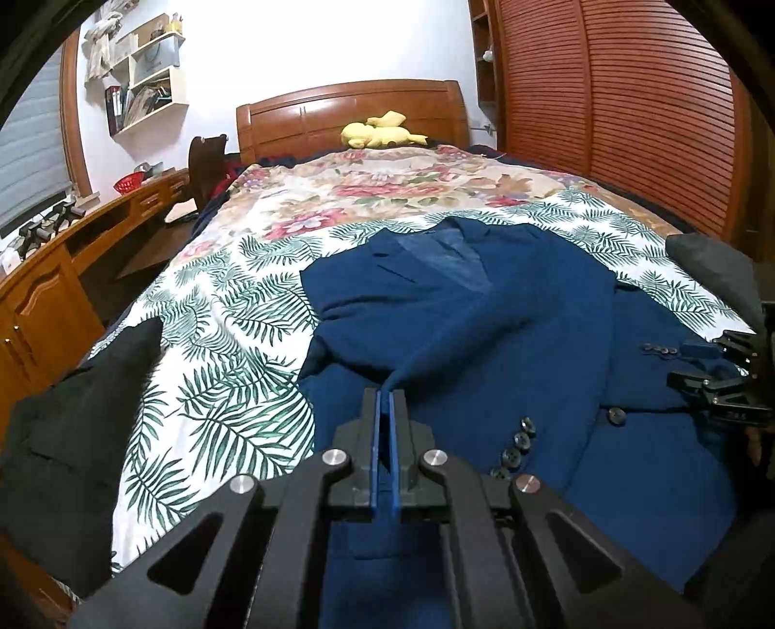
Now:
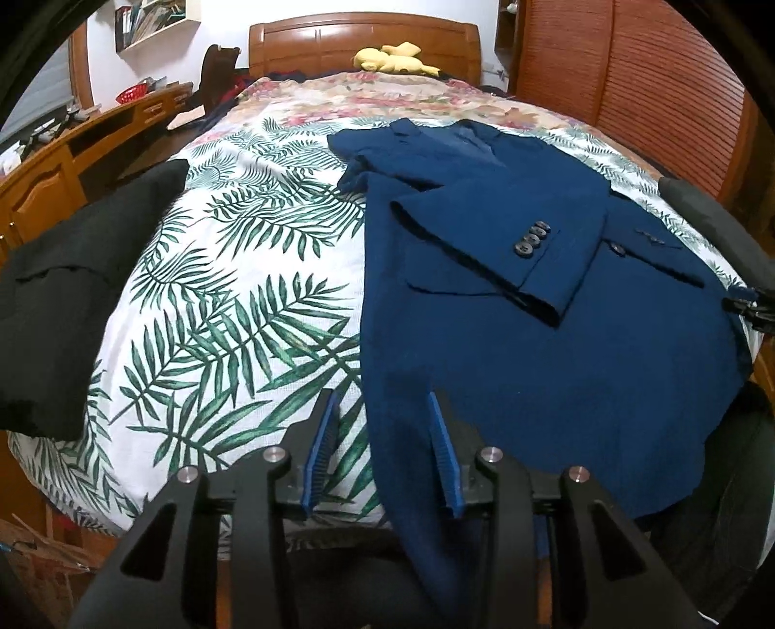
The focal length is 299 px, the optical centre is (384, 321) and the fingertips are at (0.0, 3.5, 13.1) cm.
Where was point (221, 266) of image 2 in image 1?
[197, 486]
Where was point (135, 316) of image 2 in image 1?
[135, 524]
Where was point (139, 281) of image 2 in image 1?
[131, 484]
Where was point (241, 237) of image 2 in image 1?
[210, 454]
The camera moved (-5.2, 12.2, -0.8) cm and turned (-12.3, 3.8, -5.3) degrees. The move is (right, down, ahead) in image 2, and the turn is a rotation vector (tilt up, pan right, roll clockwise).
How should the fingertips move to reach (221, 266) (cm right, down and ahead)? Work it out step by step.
In image 1: (197, 486)
Lens distortion: too large to triangulate
Estimated depth ≈ 19.5 cm
Right of the camera ≈ -12.1 cm
Down from the camera ≈ -4.1 cm
Offset = (right, down, depth) − fingertips = (-12.1, -4.1, 19.5) − (0.0, 3.5, 13.1) = (-12.1, -7.6, 6.4) cm
Between the fingers? no
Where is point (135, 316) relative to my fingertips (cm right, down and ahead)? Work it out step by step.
In image 1: (135, 524)
Lens distortion: too large to triangulate
Estimated depth ≈ 15.9 cm
Right of the camera ≈ -17.9 cm
Down from the camera ≈ -0.4 cm
Offset = (right, down, depth) − fingertips = (-17.9, -0.4, 15.9) − (0.0, 3.5, 13.1) = (-17.9, -3.9, 2.8) cm
Between the fingers? no
